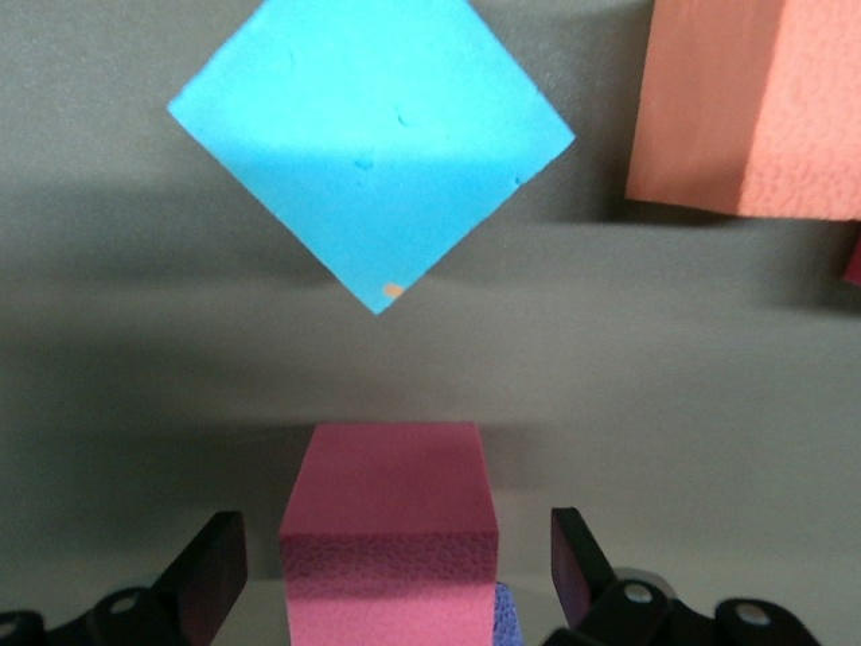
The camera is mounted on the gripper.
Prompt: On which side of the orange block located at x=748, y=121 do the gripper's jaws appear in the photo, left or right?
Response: Left.

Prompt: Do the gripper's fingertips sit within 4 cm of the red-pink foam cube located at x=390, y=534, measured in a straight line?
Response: Yes.

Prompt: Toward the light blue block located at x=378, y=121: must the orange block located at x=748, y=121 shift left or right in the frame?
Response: Left.

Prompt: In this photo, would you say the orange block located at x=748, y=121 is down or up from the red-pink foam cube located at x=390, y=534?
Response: Up.

